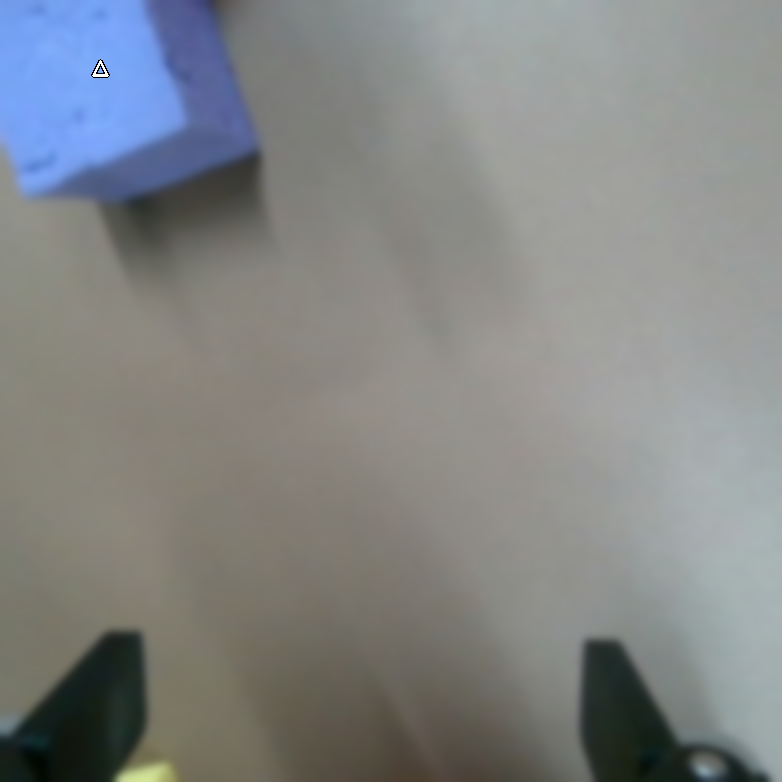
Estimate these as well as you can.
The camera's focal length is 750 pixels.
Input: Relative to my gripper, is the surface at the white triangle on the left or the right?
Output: Left.
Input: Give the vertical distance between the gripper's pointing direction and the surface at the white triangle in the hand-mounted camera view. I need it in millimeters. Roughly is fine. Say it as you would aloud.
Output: One hundred fifty-five millimetres up.
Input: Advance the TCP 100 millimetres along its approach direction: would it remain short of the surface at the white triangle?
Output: No.
